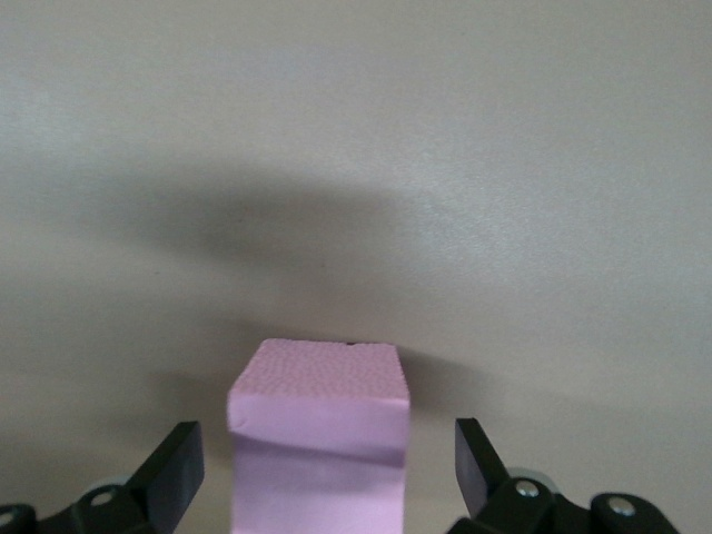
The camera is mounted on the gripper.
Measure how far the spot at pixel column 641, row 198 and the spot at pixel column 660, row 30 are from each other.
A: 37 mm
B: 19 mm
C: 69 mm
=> C: 69 mm
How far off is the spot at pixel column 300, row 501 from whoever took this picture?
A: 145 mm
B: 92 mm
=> A: 145 mm
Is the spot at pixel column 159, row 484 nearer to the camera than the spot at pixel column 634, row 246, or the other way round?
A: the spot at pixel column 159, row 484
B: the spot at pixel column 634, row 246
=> A: the spot at pixel column 159, row 484
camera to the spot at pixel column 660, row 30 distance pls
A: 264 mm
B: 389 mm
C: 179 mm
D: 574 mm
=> C: 179 mm
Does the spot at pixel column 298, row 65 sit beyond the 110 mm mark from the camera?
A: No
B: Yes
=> B: Yes
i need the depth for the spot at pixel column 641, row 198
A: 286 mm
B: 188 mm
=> B: 188 mm
